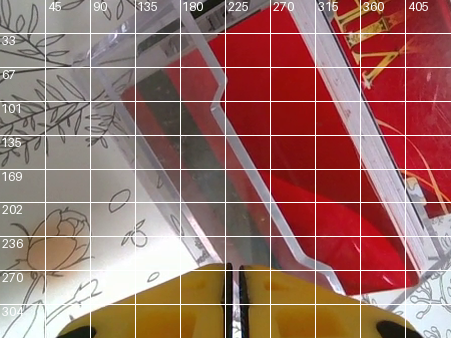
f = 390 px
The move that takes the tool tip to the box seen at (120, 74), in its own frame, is 0.04 m to the left, 0.04 m up and 0.05 m forward.
